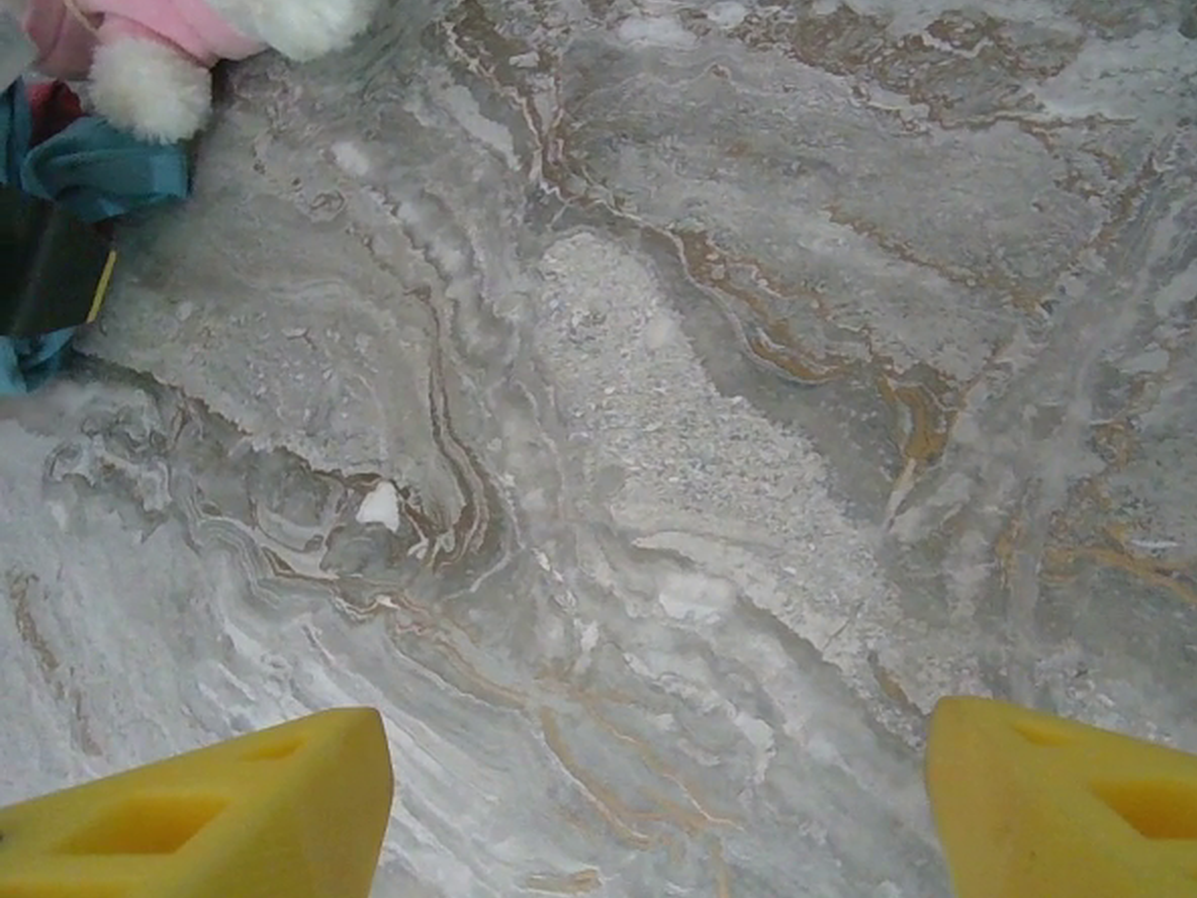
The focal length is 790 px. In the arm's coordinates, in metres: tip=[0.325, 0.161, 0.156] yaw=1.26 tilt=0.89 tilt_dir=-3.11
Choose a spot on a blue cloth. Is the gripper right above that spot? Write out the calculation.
Blue cloth: pixel (91, 168)
Going straight down, the gripper lands at: (860, 746)
Gap right in the image ~ -0.340 m
Gap up in the image ~ 0.277 m
Image right, in the arm's axes = (cos(yaw), sin(yaw)) = (cos(1.26), sin(1.26)) = (0.306, 0.952)
Image up, in the arm's axes = (-sin(yaw), cos(yaw)) = (-0.952, 0.306)
Move = gap right * image right + gap up * image up = -0.340 * (0.306, 0.952) + 0.277 * (-0.952, 0.306) = (-0.368, -0.239) m
Target = tip + move = (0.325, 0.161) + (-0.368, -0.239) = (-0.043, -0.078) m
Length of the move = sqrt((-0.368)**2 + (-0.239)**2) = 0.439 m
Lined up (within 0.02 m)? 0.439 >= 0.02, so no
